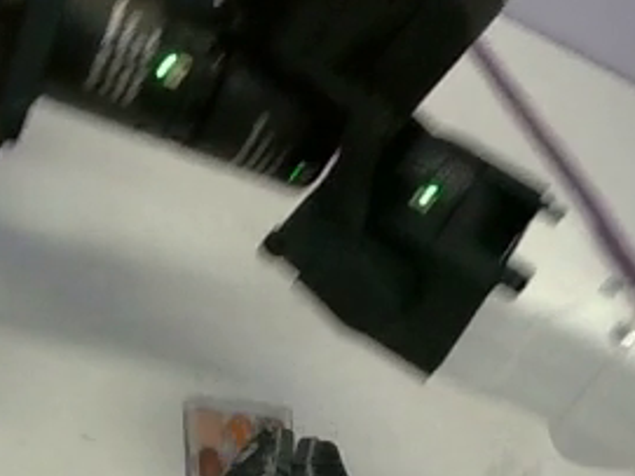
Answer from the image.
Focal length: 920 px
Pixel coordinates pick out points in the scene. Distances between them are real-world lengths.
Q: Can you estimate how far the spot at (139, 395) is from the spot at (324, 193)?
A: about 22.1 cm
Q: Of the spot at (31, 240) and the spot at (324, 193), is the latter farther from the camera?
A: no
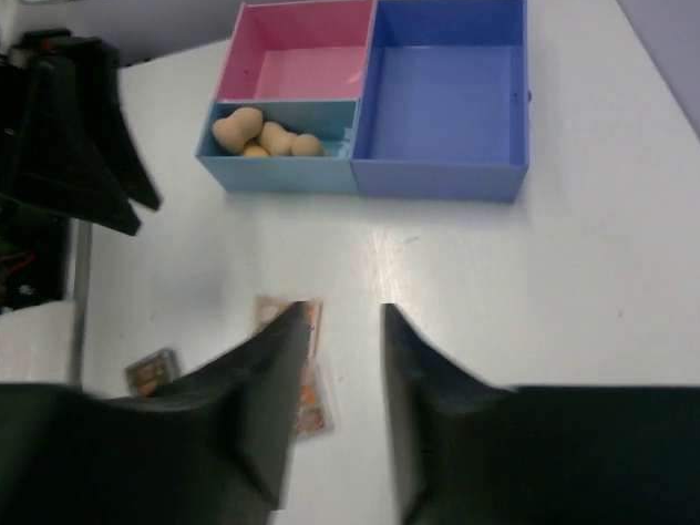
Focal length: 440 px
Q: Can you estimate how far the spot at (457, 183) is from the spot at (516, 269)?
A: about 10.4 cm
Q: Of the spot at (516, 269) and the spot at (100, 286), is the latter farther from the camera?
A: yes
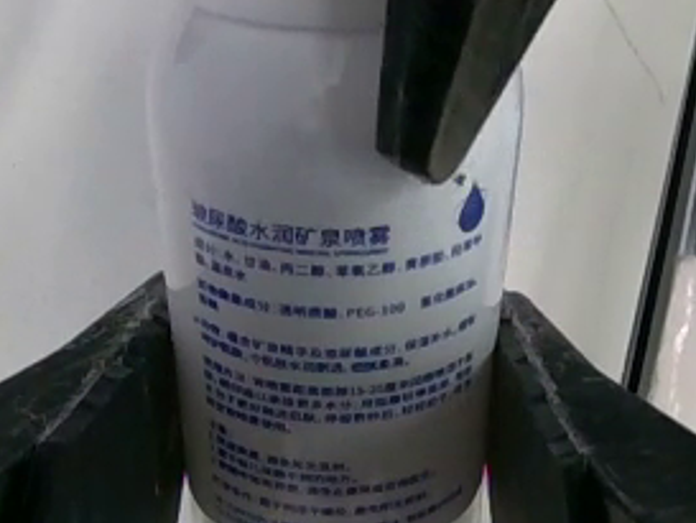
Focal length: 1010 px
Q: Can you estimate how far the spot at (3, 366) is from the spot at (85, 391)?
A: about 21.7 cm
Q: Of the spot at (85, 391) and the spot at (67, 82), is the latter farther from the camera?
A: yes
